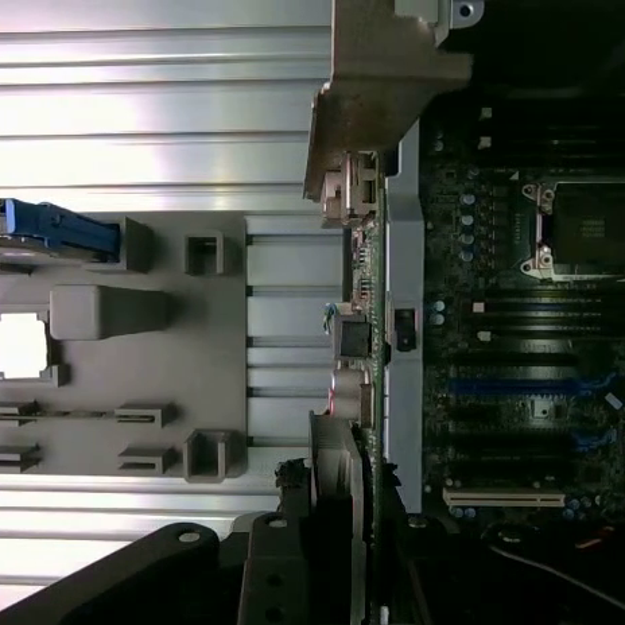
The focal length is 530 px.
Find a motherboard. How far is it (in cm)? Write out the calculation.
Pixel: (582, 353)
Endpoints: (579, 103), (579, 520)
Size in the image = 520 - 103 = 417 px
Actual size ≈ 30.4 cm
Distance from the camera = focal length · actual size / size in the image = 530 · 30.4 / 417 = 38.6 cm
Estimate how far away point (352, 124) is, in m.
0.117
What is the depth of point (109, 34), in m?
0.411
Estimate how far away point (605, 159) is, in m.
0.379
